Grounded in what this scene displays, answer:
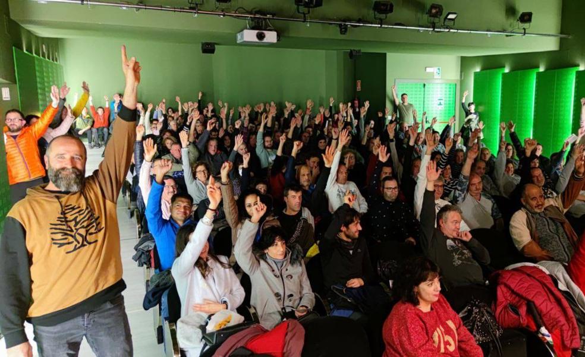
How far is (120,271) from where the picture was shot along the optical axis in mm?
2037

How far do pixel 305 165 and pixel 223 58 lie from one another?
798 cm

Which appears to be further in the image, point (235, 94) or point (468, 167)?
point (235, 94)

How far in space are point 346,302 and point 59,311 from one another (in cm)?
172

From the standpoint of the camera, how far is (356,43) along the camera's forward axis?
785 centimetres

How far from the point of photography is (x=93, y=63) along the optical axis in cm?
1099

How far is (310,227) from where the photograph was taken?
364 centimetres

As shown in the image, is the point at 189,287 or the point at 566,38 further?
the point at 566,38

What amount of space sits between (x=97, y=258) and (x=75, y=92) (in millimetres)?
10355

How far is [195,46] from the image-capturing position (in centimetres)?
1196

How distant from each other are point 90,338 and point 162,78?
34.7 ft

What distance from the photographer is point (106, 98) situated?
11.0 m

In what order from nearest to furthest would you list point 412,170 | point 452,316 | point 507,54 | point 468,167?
point 452,316
point 468,167
point 412,170
point 507,54

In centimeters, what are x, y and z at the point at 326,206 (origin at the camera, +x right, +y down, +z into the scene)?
(33, 27, 433)

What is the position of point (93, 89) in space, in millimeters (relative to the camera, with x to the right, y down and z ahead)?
(-4879, -2173, 11039)

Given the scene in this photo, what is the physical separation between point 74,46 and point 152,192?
933cm

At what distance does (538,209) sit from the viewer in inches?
145

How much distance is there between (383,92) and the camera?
437 inches

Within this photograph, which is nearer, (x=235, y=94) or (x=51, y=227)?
(x=51, y=227)

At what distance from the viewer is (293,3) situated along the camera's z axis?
6.80m

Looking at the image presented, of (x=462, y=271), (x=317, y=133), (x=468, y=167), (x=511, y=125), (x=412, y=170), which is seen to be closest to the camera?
(x=462, y=271)

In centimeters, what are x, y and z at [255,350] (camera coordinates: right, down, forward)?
(-16, 77, 202)

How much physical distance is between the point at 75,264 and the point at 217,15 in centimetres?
531
